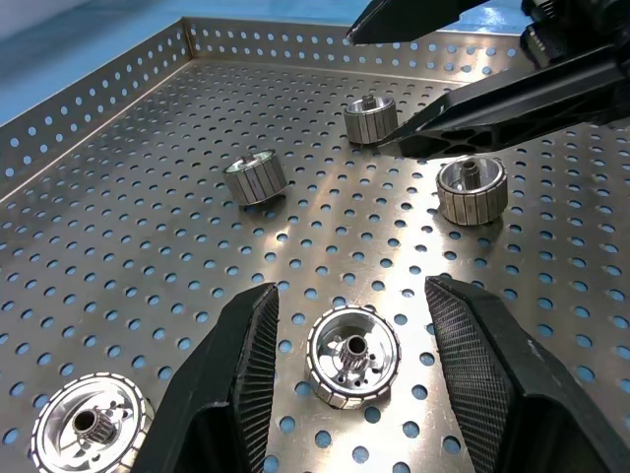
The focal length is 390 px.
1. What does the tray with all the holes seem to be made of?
It seems to be made of shiny metal, perhaps steel.
2. I'm checking: the roller seen at (352,357) further than 0.094 meters from the camera?
yes
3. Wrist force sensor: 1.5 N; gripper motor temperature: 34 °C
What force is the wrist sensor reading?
1.5 N
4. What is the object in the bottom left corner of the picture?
It is a round silver metal part with a ridged rim and a short post in its center.
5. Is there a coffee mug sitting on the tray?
No, there isn't.
